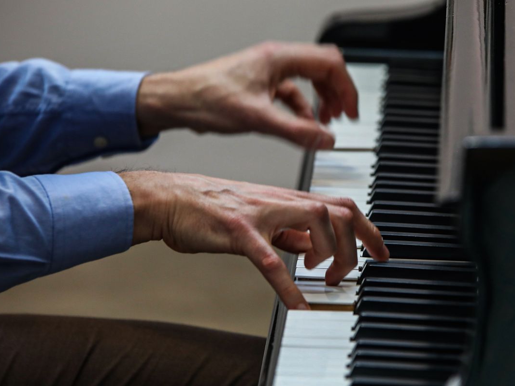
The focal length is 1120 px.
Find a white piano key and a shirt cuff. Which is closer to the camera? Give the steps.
White piano key: at (318, 342), depth ~ 80.0 cm
Shirt cuff: at (88, 216), depth ~ 89.2 cm
Comparison: 80.0 < 89.2
Closer to the camera: white piano key
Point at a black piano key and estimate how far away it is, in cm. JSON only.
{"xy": [414, 306], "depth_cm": 79.6}
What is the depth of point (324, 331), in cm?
81.2
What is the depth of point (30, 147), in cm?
114.0
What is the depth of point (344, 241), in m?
0.859
